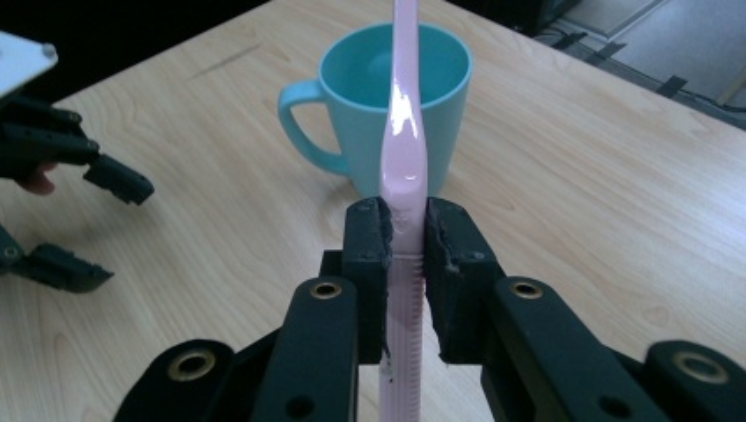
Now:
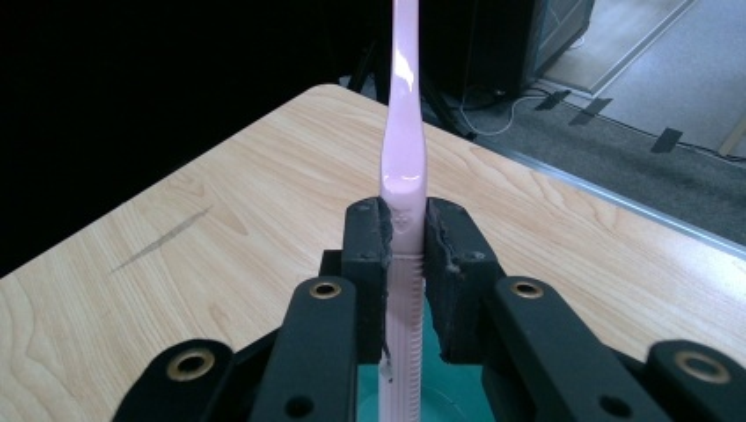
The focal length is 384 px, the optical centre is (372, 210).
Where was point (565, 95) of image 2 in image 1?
[581, 37]
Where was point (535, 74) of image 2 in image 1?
[554, 13]
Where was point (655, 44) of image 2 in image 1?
out of view
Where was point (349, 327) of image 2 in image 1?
on the gripper
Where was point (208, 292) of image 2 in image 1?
[262, 93]
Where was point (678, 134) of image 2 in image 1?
[682, 82]
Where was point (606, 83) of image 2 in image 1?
[623, 28]
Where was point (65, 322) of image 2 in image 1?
[158, 106]
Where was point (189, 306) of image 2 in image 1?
[248, 100]
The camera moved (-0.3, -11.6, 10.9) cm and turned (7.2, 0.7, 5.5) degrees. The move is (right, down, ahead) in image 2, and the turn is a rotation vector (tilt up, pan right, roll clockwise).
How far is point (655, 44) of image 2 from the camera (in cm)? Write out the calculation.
Same point in image 1: out of view, so can't triangulate
Estimated depth ≈ 158.8 cm
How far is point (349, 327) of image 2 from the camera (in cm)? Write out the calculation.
Same point in image 1: it moves with the camera, so can't triangulate
Estimated depth ≈ 6.1 cm
